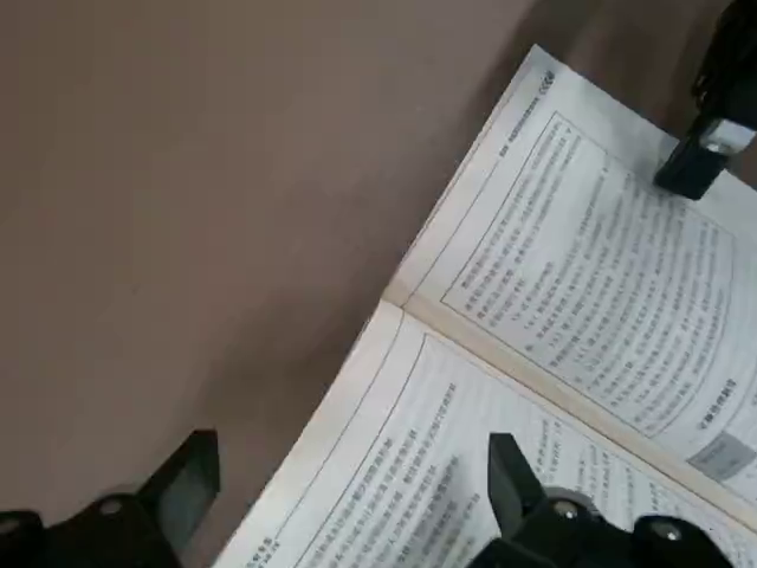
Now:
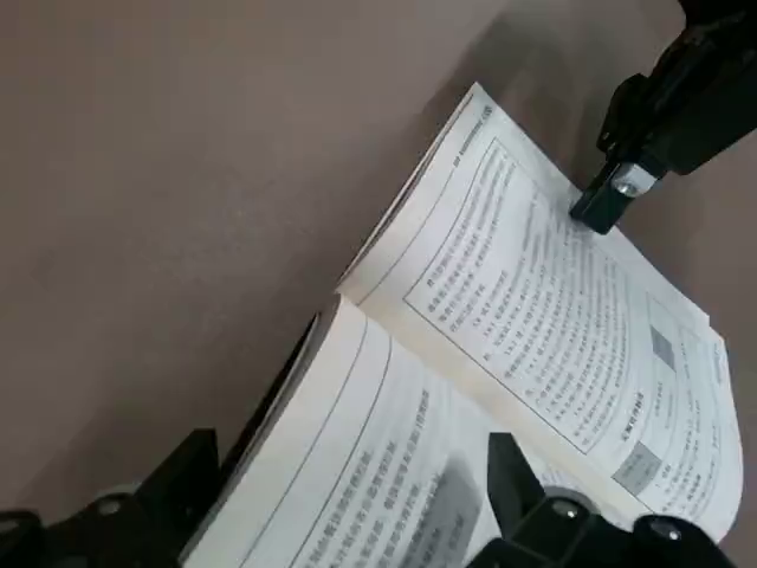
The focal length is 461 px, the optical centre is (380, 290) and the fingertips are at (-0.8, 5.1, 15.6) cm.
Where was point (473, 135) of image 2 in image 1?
[527, 115]
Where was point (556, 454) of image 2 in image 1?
[614, 435]
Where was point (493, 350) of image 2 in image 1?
[536, 342]
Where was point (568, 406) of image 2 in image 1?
[627, 394]
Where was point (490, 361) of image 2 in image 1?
[532, 351]
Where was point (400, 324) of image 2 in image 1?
[438, 323]
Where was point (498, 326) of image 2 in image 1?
[541, 318]
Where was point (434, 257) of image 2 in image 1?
[470, 258]
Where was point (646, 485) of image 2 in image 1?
[734, 474]
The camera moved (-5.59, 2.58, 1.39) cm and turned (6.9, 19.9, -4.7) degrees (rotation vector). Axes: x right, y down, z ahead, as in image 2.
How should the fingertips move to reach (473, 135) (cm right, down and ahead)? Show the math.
In image 1: (527, 115)
Lens distortion: small
Corrected for the turn = (527, 115) rotated by (-6.9, -19.9, 4.7) degrees = (370, 188)
Shift in x = 370 - 473 = -103 px
Pixels from centre = 370 - 380 = -10 px
Depth = (focal length · move right - pixels from centre · move ahead) / shift = (461 · (-5.59) - (-10) · 1.39) / (-103) = (-2576.99 - (-13.9)) / (-103) = -2563.09 / (-103) = 24.9 cm
Right of the camera = (x - centre x) · depth / focal length = (473 - 380) · 24.9 / 461 = 5.0 cm
Down from the camera = (y - centre y) · depth / focal length = (135 - 290) · 24.9 / 461 = -8.4 cm
From the fingertips = (right, down, depth) - fingertips = (5.0, -8.4, 24.9) - (-0.8, 5.1, 15.6) = (5.8, -13.5, 9.3) cm
Between the fingers? no
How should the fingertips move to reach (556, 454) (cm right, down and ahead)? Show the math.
In image 1: (614, 435)
Lens distortion: small
Corrected for the turn = (614, 435) rotated by (-6.9, -19.9, 4.7) degrees = (429, 492)
Shift in x = 429 - 556 = -127 px
Pixels from centre = 429 - 380 = 49 px
Depth = (focal length · move right - pixels from centre · move ahead) / shift = (461 · (-5.59) - 49 · 1.39) / (-127) = (-2576.99 - 68.11) / (-127) = -2645.1 / (-127) = 20.8 cm
Right of the camera = (x - centre x) · depth / focal length = (556 - 380) · 20.8 / 461 = 7.9 cm
Down from the camera = (y - centre y) · depth / focal length = (454 - 290) · 20.8 / 461 = 7.4 cm
From the fingertips = (right, down, depth) - fingertips = (7.9, 7.4, 20.8) - (-0.8, 5.1, 15.6) = (8.7, 2.3, 5.2) cm
Between the fingers? no
